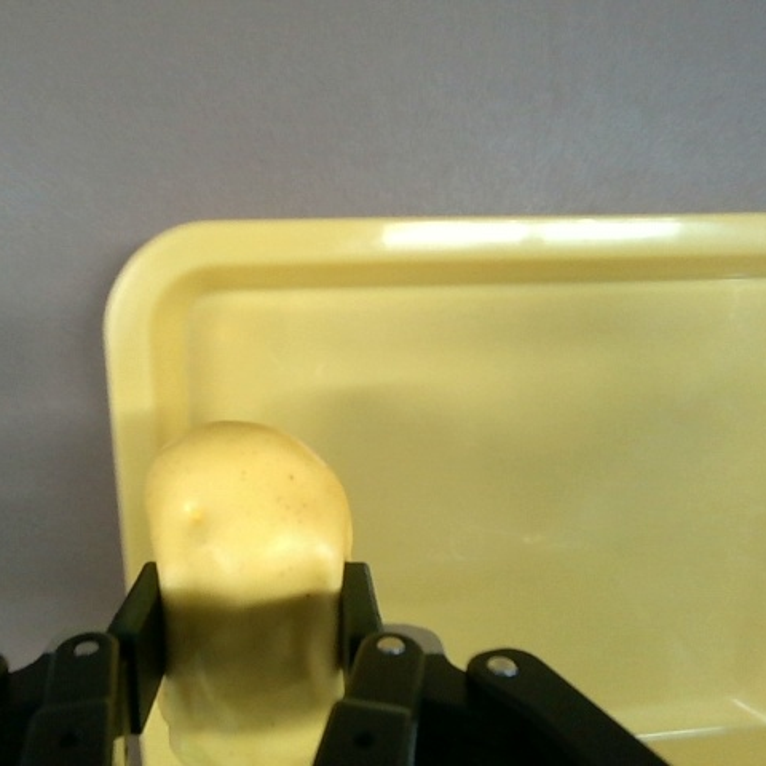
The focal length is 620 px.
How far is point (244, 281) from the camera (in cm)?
22.4
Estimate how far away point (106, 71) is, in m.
0.210
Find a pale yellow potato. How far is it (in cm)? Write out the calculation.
Pixel: (246, 503)
Endpoints: (162, 598), (341, 587)
Size in pixels = sqrt((341 - 162)^2 + (598 - 587)^2) = 179 px
True size: about 4.1 cm
Depth = focal length * true size / size in pixels = 620 * 4.1 / 179 = 14.2 cm
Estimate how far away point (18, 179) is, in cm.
21.4
